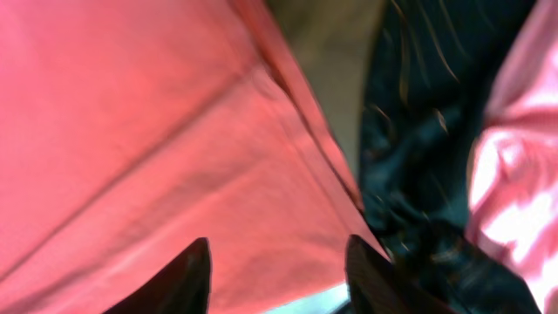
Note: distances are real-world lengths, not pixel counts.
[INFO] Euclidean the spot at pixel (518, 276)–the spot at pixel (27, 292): 38.5 cm
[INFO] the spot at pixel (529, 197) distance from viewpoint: 17.6 cm
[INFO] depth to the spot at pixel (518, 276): 17.4 cm
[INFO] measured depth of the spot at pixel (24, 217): 23.4 cm
